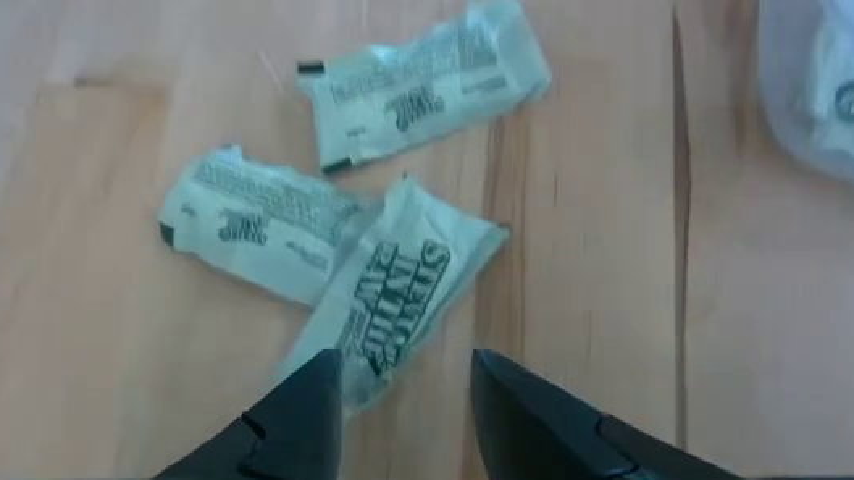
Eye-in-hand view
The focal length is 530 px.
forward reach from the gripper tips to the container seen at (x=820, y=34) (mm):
23
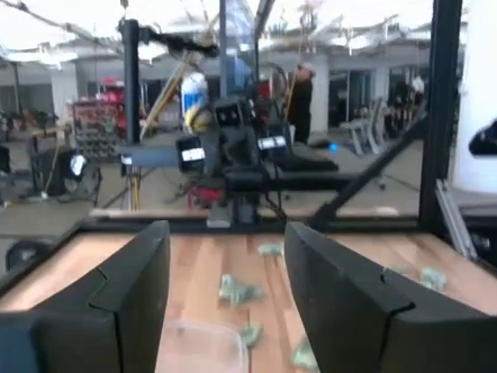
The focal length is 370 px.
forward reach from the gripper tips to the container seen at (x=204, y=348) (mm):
144
